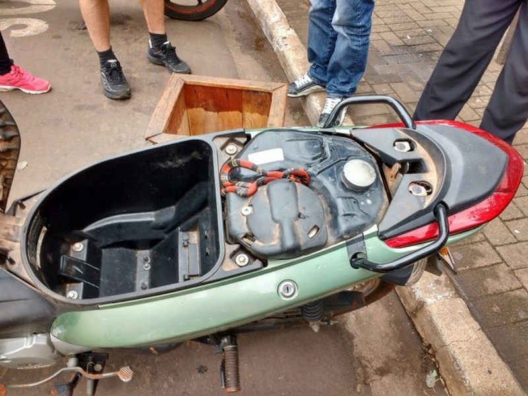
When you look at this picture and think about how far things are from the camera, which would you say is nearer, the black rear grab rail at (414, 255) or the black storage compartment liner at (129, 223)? black rear grab rail
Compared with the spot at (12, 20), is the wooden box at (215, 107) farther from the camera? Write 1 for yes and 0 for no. 0
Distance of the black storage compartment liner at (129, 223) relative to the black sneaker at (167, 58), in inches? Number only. 42.2
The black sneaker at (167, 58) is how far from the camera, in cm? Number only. 209.1
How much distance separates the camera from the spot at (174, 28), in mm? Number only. 2420
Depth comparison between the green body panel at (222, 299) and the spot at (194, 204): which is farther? spot at (194, 204)
